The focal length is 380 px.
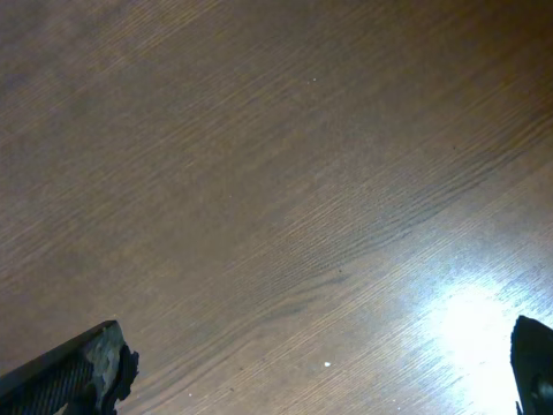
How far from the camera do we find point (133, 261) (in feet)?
1.147

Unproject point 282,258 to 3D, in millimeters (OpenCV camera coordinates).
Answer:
(7, 48, 350)

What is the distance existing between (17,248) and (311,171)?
0.893 feet

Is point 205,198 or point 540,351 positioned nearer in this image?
point 540,351

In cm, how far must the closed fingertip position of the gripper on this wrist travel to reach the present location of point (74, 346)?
5.1

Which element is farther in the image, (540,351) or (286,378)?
(286,378)

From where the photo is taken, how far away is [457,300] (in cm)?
35.1

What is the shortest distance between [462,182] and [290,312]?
206mm

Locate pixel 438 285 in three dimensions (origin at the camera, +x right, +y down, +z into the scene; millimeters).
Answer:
(157, 75, 350)

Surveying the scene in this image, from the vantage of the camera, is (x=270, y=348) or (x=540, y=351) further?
(x=270, y=348)

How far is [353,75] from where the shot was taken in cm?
34.5

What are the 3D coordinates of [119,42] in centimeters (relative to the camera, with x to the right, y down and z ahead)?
(-14.0, -14.9, 34.4)

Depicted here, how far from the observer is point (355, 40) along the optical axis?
13.53 inches

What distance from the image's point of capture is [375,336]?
0.352m

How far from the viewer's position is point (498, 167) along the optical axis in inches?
13.61

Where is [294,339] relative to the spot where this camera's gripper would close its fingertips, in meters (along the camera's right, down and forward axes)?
(0.011, 0.090, 0.257)

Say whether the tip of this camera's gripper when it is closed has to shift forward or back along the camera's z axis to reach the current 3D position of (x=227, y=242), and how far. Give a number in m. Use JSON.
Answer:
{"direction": "forward", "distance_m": 0.255}

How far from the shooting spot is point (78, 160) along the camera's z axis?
0.347 meters

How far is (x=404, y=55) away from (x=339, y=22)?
6.9 cm

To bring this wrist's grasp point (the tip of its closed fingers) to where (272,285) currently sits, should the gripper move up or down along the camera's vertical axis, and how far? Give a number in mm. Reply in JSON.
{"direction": "down", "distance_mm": 38}

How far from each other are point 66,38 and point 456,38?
1.178 feet

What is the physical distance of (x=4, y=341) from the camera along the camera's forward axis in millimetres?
351

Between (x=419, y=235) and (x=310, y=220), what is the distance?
4.19 inches

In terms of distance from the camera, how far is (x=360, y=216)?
34.8cm

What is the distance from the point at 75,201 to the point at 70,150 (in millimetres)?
45
